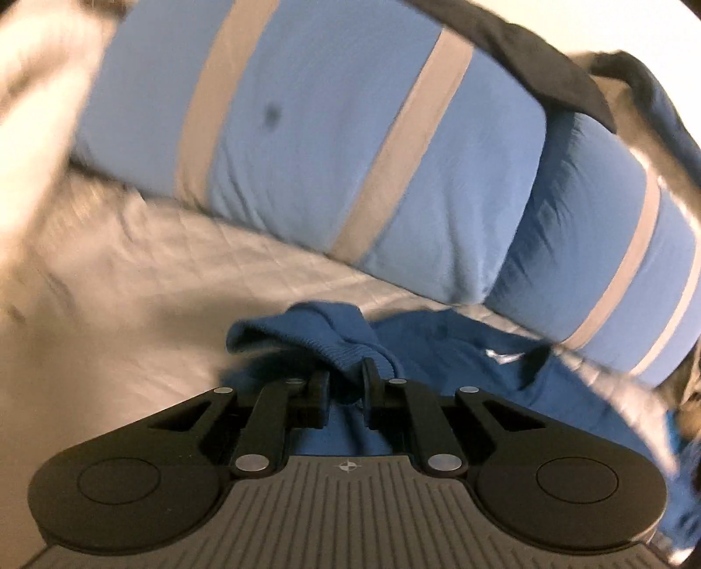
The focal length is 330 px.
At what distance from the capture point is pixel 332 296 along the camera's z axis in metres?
0.350

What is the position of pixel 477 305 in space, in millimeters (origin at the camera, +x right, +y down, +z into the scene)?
(174, 17, 410)

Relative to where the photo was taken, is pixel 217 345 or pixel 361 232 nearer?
pixel 217 345

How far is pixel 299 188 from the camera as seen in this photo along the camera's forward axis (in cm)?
31.4

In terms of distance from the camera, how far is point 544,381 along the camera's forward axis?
1.108 ft

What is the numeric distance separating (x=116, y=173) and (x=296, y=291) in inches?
9.94

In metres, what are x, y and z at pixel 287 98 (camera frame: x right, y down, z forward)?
(-0.056, -0.184, 0.264)

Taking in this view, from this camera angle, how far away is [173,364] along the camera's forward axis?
233 mm

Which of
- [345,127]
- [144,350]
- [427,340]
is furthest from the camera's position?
[427,340]

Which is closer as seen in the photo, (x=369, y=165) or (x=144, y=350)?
(x=144, y=350)

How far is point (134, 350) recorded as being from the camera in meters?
0.226

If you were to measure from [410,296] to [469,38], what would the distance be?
1.056ft

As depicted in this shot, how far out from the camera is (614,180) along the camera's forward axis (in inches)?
11.78

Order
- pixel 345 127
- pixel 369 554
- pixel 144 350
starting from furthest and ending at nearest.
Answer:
pixel 345 127, pixel 144 350, pixel 369 554

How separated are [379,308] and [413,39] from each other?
29.6 centimetres

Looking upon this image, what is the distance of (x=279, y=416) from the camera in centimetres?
7.8

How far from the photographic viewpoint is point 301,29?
0.233m

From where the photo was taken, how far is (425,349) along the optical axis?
12.24 inches

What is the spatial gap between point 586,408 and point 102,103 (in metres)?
0.703

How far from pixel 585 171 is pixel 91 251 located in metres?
0.560

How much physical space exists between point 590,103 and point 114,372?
61.1 centimetres

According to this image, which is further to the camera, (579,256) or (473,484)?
(579,256)

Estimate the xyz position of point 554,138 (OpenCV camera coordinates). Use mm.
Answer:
(257, -192, 309)
